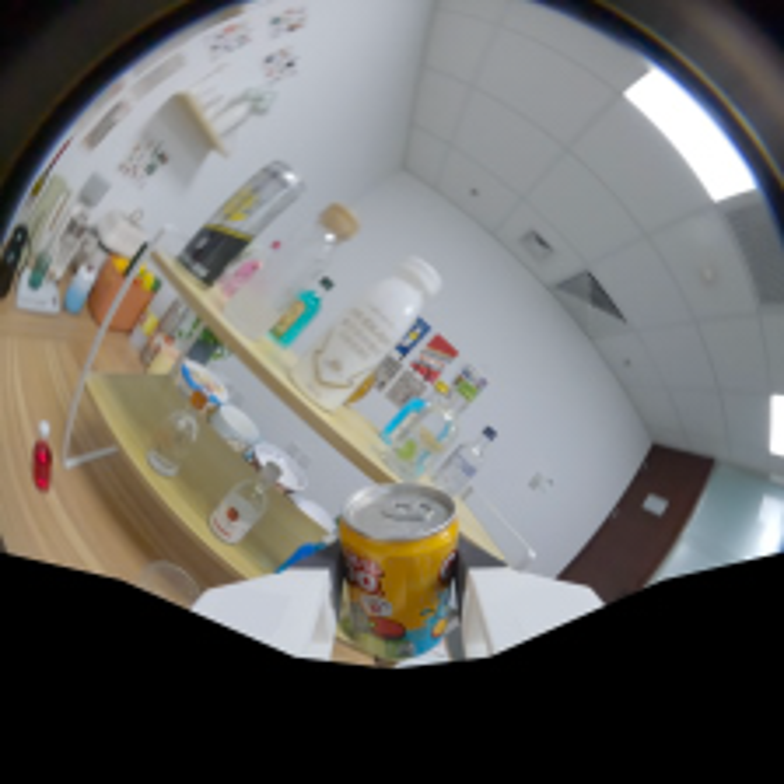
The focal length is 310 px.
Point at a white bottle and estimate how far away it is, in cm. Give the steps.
Position in the image: (355, 348)
Edge pixels: (350, 311), (387, 348)
Size in pixels = √((387 - 350)² + (348 - 311)²) = 52 px
Actual size ≈ 4.2 cm
Distance = focal length × actual size / size in pixels = 310 × 4.2 / 52 = 25.0 cm
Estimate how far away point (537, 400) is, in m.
2.156
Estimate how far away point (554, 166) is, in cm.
108.7
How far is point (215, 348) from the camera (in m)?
1.320
